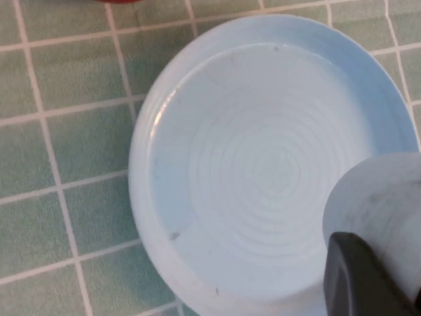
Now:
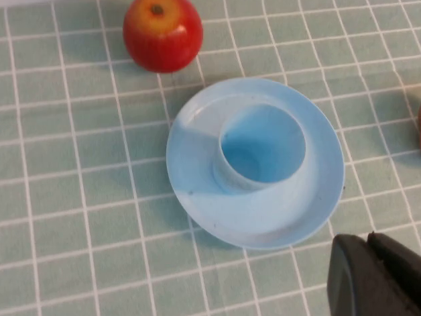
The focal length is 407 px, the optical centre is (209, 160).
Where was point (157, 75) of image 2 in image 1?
[106, 5]
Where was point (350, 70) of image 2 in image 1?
out of view
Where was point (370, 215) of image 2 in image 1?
out of view
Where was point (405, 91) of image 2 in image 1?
out of view
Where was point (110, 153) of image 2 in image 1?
[21, 169]
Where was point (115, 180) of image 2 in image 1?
[35, 222]
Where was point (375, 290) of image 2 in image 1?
on the gripper
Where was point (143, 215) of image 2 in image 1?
[93, 284]
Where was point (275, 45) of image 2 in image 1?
out of view
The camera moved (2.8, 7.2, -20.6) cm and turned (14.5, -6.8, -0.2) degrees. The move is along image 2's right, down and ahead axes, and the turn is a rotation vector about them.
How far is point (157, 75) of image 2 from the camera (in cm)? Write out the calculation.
Same point in image 1: (106, 5)
Lens distortion: small
With the camera's turn undone = (106, 5) rotated by (-14.5, 6.8, 0.2) degrees = (161, 117)
Disparity in y = 117 − 75 = 42 px
Pixels from centre = 117 − 160 = -43 px
Depth = (focal length × move down − pixels from centre × move ahead) ÷ disparity = (407 × 7.2 − (-43) × (-20.6)) ÷ 42 = (2930.4 − 885.8) ÷ 42 = 2044.6 ÷ 42 = 48.7 cm
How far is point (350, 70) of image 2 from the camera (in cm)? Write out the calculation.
Same point in image 1: out of view, so can't triangulate
Depth by eye ≈ 53.2 cm
